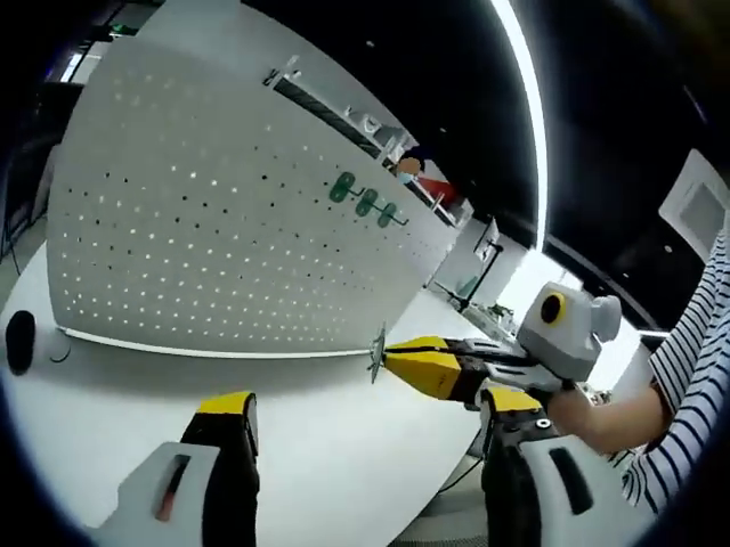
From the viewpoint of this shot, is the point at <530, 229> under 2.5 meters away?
No.
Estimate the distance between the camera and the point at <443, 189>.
4.34 meters.
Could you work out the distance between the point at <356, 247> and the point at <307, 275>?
0.09 meters.
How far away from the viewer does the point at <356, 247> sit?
0.38 meters.
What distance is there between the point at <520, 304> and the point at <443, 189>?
3.02 meters.
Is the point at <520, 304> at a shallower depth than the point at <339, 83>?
No.
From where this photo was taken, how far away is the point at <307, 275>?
0.36 meters.
